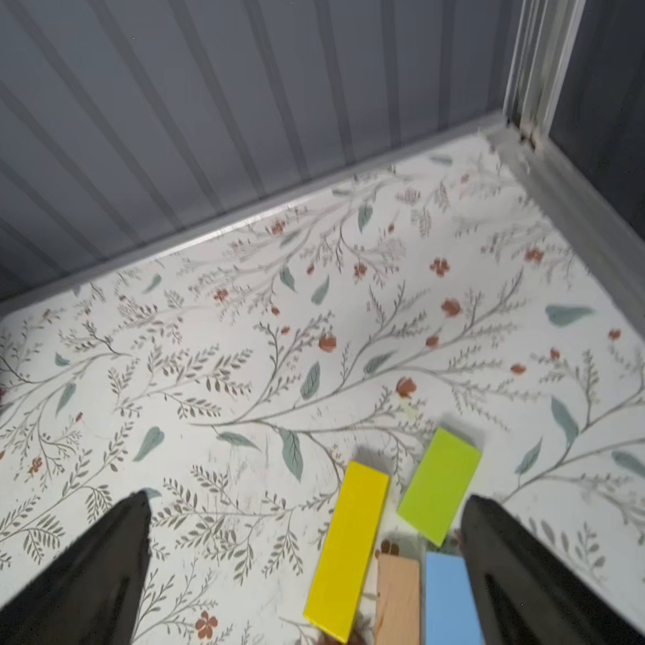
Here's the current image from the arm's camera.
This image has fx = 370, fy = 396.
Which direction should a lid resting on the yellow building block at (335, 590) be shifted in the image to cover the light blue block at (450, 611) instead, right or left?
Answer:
right
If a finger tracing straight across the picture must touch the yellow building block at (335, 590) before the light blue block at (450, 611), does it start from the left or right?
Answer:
left
